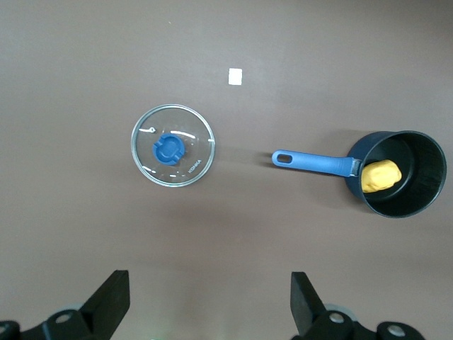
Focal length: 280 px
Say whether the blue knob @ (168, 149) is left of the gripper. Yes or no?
yes

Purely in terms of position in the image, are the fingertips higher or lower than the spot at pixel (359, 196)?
lower

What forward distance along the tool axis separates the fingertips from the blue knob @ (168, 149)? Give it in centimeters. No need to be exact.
about 37 centimeters

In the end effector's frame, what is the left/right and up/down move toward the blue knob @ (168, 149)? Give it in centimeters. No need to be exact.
10 centimeters left, then 8 centimeters up

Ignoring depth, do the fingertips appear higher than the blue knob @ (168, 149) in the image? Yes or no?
no

